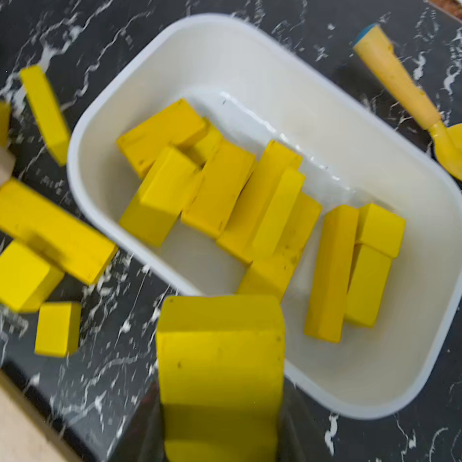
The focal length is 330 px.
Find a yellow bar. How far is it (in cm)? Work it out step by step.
Position in the image: (338, 235)
Edges: (321, 338), (346, 205)
Span in pixels = √((346 − 321)² + (338 − 205)²) = 135 px
Actual span ≈ 9.0 cm
Depth = focal length × actual span ÷ span in pixels = 330 × 9.0 ÷ 135 = 22.0 cm
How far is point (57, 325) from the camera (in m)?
0.207
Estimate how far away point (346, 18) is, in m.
0.329
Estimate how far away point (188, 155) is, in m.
0.240
